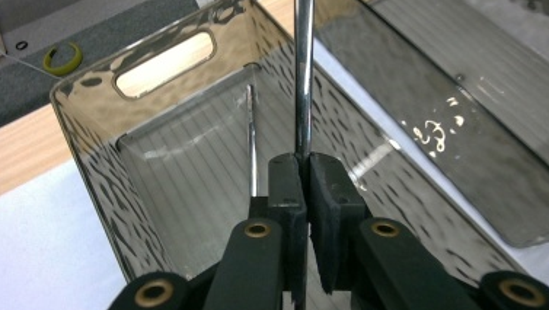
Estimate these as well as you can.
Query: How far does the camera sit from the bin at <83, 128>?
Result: 0.226 m
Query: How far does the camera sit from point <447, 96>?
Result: 0.192 m
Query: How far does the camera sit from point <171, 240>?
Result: 0.232 m
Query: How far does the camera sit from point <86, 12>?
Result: 1.432 m
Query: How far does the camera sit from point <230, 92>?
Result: 0.287 m
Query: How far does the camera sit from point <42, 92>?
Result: 1.243 m
